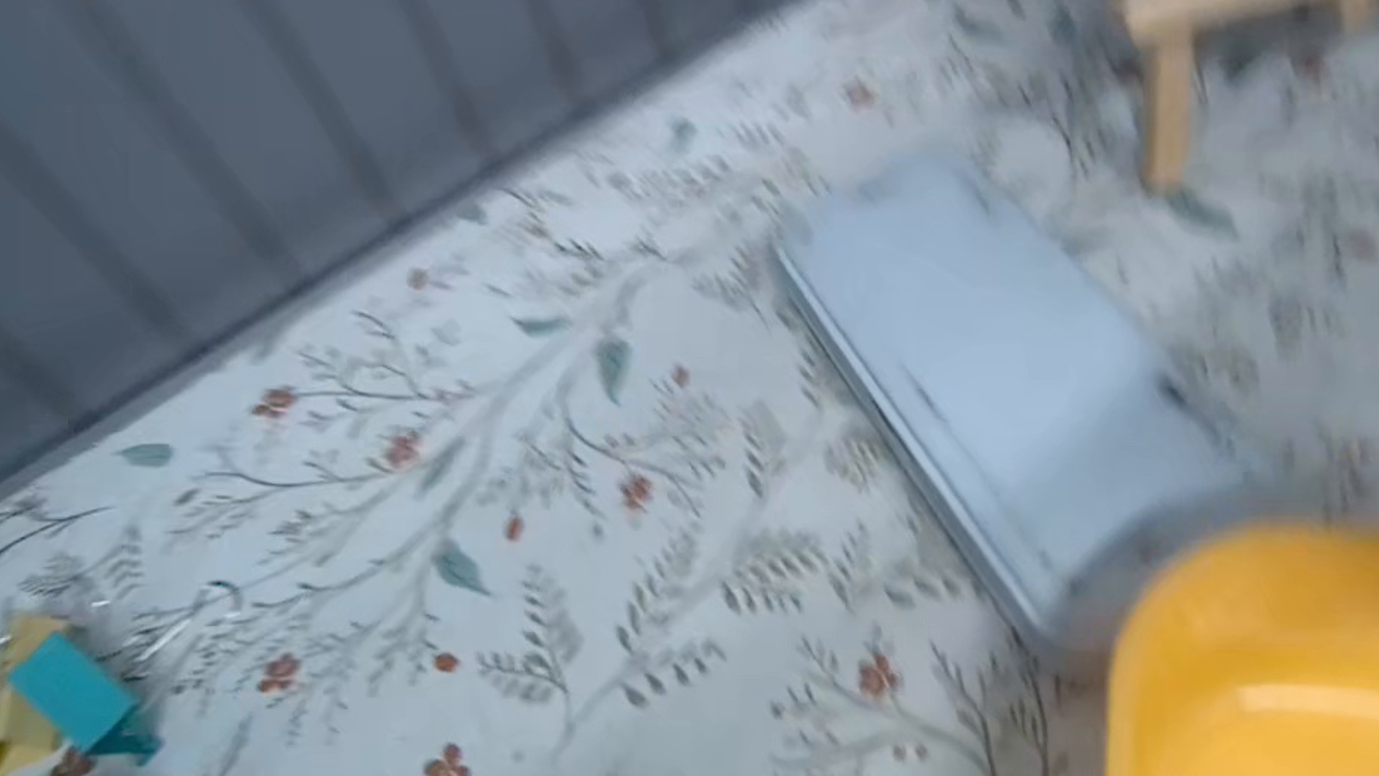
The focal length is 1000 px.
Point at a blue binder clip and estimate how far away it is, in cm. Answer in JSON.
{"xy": [60, 678], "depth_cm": 34.0}
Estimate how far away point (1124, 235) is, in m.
0.405
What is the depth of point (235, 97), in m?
0.446
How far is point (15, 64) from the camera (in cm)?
39.2
